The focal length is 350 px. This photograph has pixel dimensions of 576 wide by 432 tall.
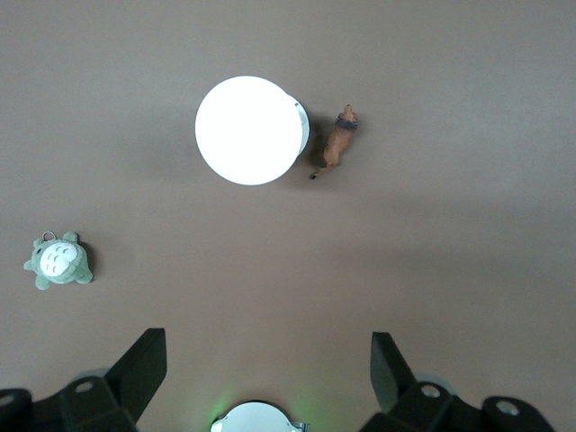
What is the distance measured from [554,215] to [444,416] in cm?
66.9

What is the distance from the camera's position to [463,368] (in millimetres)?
680

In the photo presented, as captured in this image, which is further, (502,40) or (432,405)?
(502,40)

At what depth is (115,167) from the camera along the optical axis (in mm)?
621

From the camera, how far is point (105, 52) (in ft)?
1.900

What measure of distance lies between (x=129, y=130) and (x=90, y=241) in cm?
22.5

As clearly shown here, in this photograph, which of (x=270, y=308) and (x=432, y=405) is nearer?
(x=432, y=405)

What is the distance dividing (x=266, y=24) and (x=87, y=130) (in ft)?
1.178

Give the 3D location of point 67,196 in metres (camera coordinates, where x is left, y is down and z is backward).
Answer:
(0.411, -0.043, -0.635)

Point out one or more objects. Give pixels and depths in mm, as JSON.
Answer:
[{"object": "statue", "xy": [338, 145], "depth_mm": 546}]

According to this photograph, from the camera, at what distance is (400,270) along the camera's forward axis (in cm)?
64.2

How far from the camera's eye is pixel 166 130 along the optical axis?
0.603 meters

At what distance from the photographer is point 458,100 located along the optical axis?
0.575m

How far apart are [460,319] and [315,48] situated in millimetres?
554

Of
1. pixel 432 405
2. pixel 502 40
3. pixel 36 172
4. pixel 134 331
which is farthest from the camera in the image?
pixel 134 331

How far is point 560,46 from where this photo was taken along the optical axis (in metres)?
0.552

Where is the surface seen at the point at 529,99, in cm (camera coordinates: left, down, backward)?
(-39.4, -19.9, -57.0)

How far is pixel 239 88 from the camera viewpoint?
0.369 metres
